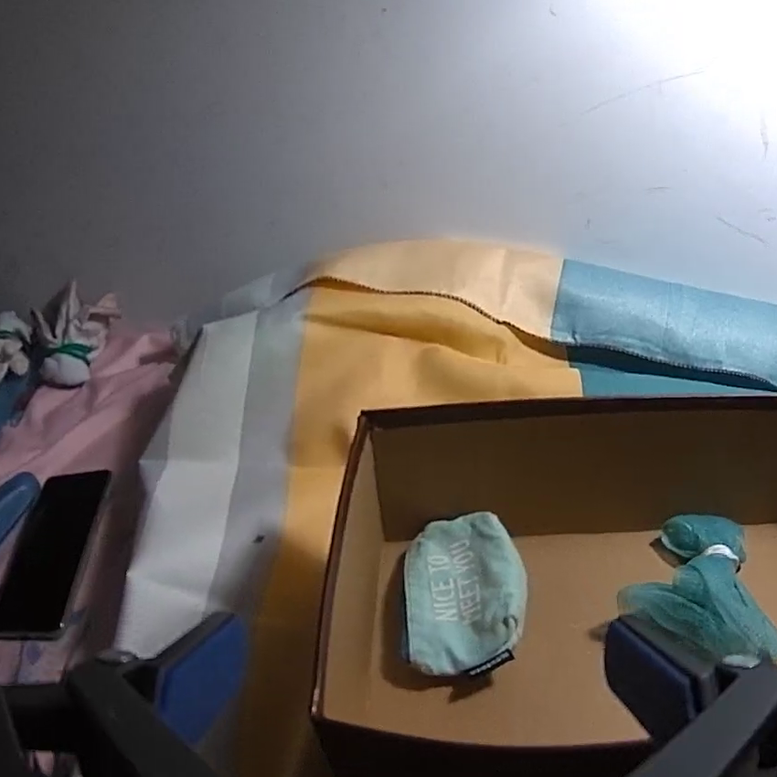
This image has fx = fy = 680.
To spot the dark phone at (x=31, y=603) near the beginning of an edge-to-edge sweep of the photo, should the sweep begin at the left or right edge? Left.
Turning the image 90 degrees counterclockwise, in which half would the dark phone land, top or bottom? Bottom.
